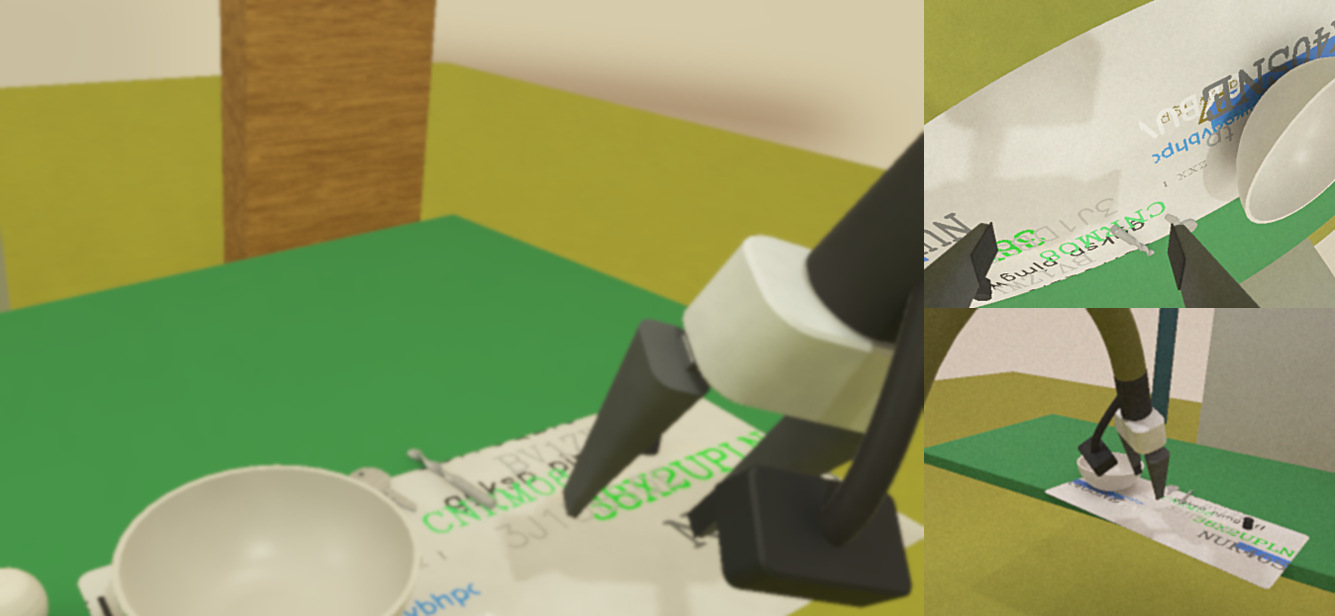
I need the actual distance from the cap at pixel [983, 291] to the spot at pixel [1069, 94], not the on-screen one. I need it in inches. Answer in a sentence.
The segment joining the cap at pixel [983, 291] and the spot at pixel [1069, 94] has a length of 8.0 inches.
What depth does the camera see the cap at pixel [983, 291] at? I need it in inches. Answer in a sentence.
The camera is separated from the cap at pixel [983, 291] by 9.1 inches.
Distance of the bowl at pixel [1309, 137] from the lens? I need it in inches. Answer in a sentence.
The distance from the camera to the bowl at pixel [1309, 137] is 9.4 inches.
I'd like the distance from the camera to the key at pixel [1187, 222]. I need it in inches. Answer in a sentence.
From where the picture was taken, the key at pixel [1187, 222] is about 10.8 inches away.
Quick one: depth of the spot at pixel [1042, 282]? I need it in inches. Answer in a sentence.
The image puts the spot at pixel [1042, 282] at a depth of 10.9 inches.
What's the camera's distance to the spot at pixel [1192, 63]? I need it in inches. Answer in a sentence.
From the viewpoint of this photo, the spot at pixel [1192, 63] is 6.4 inches away.
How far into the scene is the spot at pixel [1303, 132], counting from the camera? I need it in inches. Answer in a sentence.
The range from the camera to the spot at pixel [1303, 132] is 9.4 inches.
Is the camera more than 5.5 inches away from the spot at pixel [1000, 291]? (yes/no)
Yes
